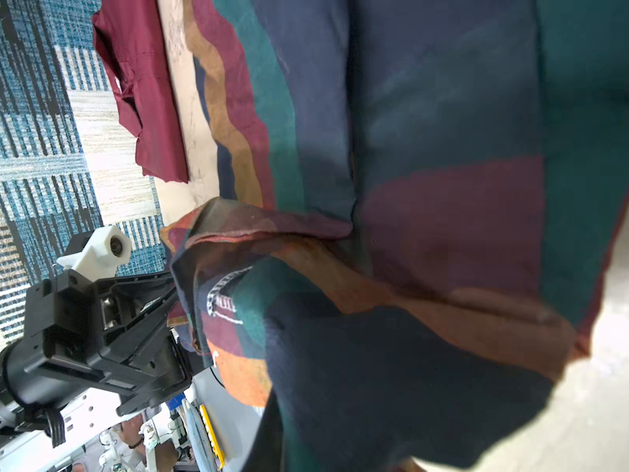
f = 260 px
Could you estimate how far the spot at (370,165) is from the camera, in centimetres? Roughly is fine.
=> 14
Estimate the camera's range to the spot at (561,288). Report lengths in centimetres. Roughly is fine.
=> 11
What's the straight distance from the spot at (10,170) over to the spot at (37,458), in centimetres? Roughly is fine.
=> 44
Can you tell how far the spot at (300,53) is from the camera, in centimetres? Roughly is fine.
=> 14
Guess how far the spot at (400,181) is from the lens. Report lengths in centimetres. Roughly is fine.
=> 13
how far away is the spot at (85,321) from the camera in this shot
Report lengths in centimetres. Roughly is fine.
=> 18
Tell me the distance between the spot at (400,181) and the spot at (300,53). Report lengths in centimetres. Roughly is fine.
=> 8
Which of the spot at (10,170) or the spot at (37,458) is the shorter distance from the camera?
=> spot at (37,458)
